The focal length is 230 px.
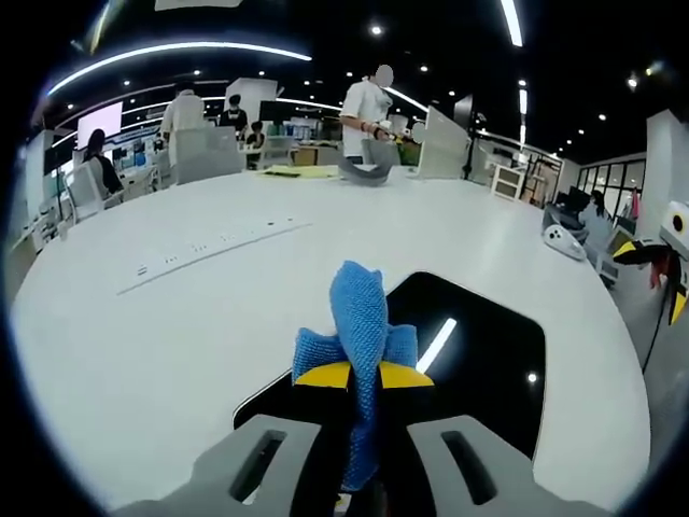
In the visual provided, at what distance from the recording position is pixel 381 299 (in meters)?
0.124

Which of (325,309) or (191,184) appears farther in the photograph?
(191,184)

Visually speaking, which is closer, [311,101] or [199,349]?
[199,349]

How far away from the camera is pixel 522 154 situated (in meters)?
4.223

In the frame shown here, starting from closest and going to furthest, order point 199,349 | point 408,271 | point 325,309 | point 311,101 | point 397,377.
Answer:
point 397,377
point 199,349
point 325,309
point 408,271
point 311,101

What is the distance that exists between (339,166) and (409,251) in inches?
18.38

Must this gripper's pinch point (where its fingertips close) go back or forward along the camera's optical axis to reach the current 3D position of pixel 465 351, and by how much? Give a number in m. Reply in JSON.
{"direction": "forward", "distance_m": 0.022}

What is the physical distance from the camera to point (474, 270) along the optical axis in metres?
0.268

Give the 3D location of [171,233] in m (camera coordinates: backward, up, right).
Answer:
(-0.266, 0.048, -0.289)

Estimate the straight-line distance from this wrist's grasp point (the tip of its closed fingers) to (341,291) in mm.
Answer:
36

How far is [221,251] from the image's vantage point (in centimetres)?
23.7

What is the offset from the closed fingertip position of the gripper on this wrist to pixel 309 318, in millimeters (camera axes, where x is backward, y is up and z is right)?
(-45, 9, -34)

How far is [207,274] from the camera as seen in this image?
0.197 metres

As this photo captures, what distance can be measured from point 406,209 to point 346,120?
42.69 inches

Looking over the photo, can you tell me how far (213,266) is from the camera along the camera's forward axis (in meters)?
0.210

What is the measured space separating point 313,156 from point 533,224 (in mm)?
3948

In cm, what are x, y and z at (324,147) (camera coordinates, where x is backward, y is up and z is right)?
(-392.3, 223.6, -62.0)

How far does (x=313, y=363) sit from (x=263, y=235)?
22.3 cm

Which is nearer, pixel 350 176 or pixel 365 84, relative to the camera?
pixel 350 176

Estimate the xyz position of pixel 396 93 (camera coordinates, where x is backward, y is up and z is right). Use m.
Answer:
(-4.521, 4.325, 1.005)

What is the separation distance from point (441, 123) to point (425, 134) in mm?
189

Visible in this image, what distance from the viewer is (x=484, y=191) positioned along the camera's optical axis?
1176mm

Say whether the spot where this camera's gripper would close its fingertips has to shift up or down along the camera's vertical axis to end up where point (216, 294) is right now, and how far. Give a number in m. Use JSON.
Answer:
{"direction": "up", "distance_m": 0.023}

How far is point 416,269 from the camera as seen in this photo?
0.825 ft

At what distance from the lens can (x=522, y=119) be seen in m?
3.439

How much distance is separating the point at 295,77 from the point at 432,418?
618.9 cm

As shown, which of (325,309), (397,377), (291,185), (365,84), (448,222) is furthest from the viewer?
(365,84)
